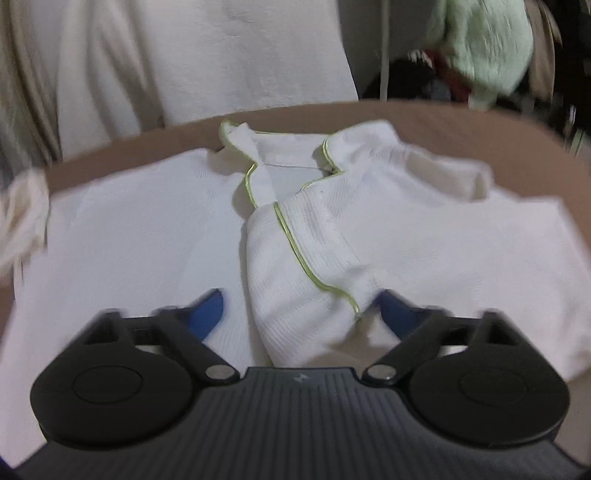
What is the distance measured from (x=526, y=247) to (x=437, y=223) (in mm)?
109

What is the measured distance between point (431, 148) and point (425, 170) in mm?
118

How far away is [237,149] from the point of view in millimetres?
278

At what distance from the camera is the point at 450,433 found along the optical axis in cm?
3.9

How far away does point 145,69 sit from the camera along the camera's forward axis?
1.557ft

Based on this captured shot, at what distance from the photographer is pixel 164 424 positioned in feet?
0.137

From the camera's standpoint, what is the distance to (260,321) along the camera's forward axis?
0.178 m

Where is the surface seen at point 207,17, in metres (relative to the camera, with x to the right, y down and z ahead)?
(-0.208, -0.497, 0.434)

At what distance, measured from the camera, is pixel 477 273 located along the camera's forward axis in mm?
195

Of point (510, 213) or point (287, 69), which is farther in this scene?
point (287, 69)

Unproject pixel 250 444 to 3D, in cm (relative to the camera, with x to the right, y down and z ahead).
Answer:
(-0.9, 3.8, 4.1)

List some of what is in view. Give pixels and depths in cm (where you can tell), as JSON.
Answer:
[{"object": "white shirt", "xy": [370, 220], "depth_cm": 23.5}, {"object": "cream cloth", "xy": [22, 220]}, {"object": "white draped sheet", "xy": [202, 55], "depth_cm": 48.2}, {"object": "pale green cloth", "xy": [484, 47]}, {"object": "brown table", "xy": [461, 122]}]

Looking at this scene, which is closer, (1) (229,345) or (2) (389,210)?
(1) (229,345)

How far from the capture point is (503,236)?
218 mm

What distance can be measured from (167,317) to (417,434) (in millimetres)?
92

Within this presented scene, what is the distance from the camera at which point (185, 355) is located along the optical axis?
7.1 centimetres

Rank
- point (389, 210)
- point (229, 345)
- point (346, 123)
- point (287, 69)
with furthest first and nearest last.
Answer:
point (287, 69)
point (346, 123)
point (389, 210)
point (229, 345)

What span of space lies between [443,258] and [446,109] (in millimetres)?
360
